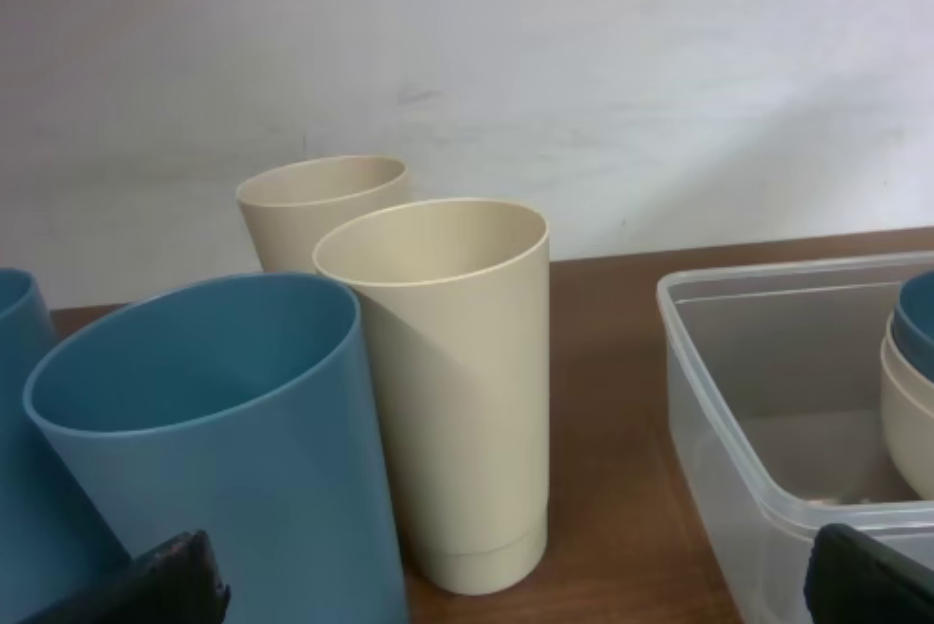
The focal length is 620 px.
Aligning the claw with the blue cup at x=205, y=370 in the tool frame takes 0.114 m to the left and 0.034 m down.
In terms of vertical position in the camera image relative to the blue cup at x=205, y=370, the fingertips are further down.
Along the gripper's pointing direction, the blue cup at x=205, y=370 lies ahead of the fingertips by 0.124 m.
